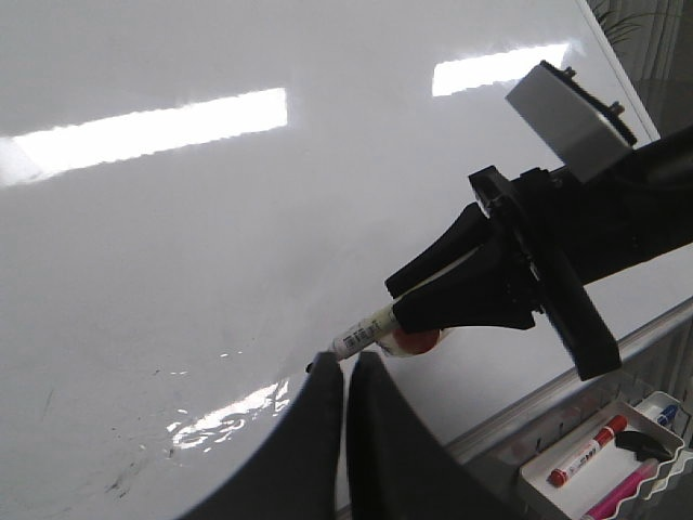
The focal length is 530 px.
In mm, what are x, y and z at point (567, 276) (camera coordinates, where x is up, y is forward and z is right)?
(-18, 249, 102)

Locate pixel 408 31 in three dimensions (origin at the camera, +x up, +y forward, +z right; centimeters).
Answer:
(19.9, 51.7, 5.9)

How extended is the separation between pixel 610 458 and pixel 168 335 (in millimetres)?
508

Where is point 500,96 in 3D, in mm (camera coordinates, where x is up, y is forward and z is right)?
(145, 550, 157)

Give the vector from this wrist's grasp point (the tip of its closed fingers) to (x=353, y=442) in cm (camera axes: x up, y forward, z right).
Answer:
(-0.3, -2.1, 0.2)

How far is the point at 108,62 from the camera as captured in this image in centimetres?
36.3

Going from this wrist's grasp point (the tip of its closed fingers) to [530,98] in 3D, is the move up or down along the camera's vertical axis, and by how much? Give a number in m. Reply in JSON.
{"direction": "up", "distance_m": 0.096}

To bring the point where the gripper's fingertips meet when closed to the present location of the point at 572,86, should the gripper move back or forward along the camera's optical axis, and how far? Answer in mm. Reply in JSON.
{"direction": "forward", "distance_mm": 108}

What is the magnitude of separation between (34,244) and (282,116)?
19.6 centimetres

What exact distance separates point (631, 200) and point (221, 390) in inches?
9.82

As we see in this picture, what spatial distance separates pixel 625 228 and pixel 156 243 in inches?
10.50

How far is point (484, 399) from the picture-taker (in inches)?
16.39

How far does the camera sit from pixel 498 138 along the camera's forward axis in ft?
1.733

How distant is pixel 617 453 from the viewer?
596 millimetres

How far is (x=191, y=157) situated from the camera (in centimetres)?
37.0

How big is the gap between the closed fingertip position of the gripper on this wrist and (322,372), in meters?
0.019

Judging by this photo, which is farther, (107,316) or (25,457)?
(107,316)

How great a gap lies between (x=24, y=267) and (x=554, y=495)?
50.7cm

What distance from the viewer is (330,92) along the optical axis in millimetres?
448

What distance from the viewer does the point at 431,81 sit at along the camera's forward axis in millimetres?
510

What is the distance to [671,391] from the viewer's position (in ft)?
2.318

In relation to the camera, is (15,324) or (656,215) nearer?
(656,215)

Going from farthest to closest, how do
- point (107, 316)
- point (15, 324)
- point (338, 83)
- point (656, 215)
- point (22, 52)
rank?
point (338, 83), point (22, 52), point (107, 316), point (15, 324), point (656, 215)

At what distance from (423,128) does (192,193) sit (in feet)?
0.737

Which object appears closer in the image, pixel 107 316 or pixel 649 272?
pixel 107 316

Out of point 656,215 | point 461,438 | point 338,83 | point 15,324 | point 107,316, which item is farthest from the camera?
point 338,83

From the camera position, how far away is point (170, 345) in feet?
1.059
